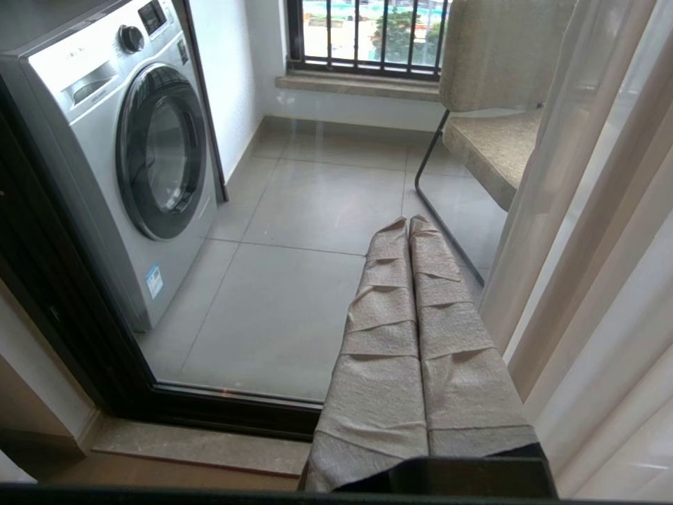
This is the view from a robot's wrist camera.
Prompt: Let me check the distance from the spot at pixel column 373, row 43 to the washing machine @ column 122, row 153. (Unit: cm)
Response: 120.9 centimeters.

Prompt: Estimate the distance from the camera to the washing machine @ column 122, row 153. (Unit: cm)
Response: 103.8 centimeters.

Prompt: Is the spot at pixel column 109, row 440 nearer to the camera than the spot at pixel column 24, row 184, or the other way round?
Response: The spot at pixel column 24, row 184.

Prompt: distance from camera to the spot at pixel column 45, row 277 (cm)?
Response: 87.3 centimeters.

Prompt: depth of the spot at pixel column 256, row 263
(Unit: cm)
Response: 152.6 centimeters.

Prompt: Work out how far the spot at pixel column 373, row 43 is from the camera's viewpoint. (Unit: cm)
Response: 185.7 centimeters.

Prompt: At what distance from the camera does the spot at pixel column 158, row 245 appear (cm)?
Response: 124.1 centimeters.

